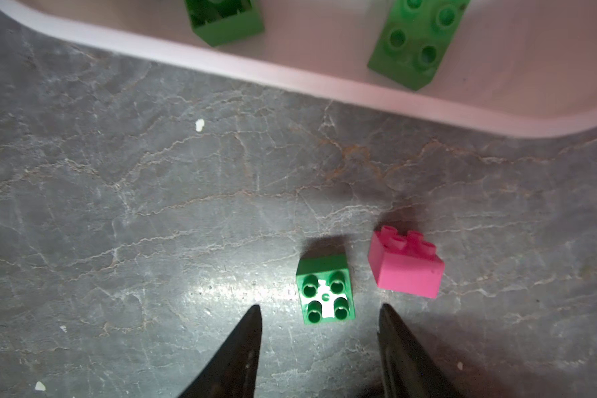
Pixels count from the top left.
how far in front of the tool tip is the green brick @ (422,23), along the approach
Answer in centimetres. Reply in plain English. Counting only the direction the gripper points, the green brick @ (422,23) is ahead of the jaw tips by 6 cm.
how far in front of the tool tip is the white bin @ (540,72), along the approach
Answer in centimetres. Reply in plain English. Counting only the direction the gripper points, the white bin @ (540,72) is ahead of the jaw tips by 5 cm.
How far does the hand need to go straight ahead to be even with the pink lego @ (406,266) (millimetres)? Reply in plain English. In the gripper's forward direction, the gap from the tips to the pink lego @ (406,266) measures 25 mm.
